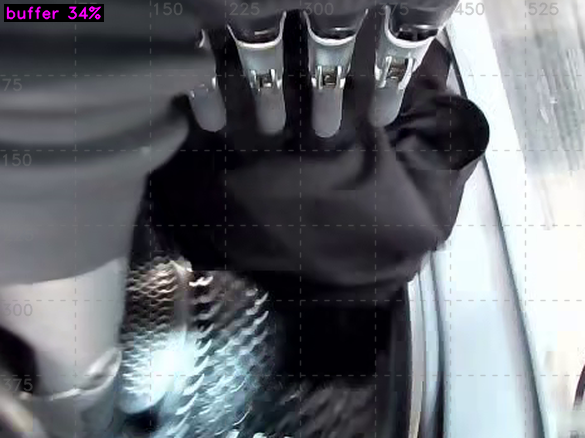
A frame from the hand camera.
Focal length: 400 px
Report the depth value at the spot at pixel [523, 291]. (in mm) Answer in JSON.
{"answer_mm": 209}
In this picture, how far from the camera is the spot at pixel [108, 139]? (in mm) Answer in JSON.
{"answer_mm": 63}
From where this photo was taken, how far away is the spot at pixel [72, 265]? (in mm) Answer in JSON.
{"answer_mm": 82}
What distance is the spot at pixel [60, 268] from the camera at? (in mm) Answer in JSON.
{"answer_mm": 81}
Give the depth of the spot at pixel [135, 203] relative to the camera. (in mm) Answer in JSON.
{"answer_mm": 77}
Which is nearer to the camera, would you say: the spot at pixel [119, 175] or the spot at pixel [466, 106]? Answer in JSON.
{"answer": "spot at pixel [119, 175]"}
